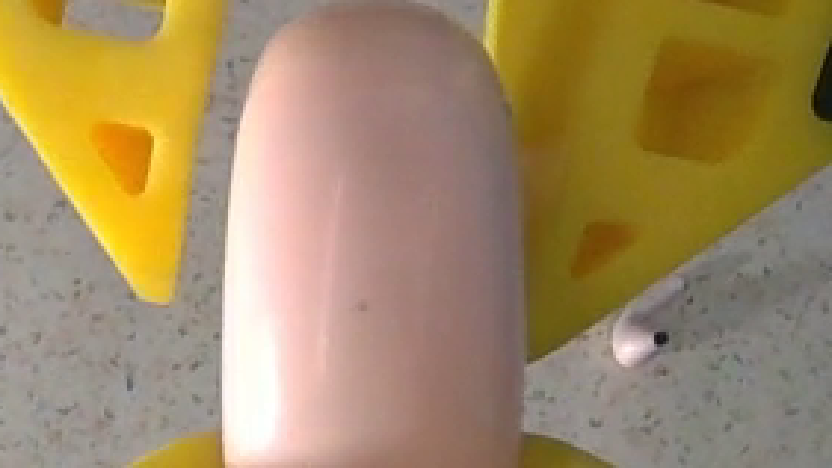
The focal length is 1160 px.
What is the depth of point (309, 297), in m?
0.073
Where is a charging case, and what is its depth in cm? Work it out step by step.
Pixel: (374, 247)
Edges: (223, 324), (525, 324)
Apparent size = 525 − 223 = 302 px
True size ≈ 2.0 cm
Depth = focal length × true size ÷ apparent size = 1160 × 2.0 ÷ 302 = 7.7 cm
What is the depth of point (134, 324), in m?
0.316
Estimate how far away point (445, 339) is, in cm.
7.3
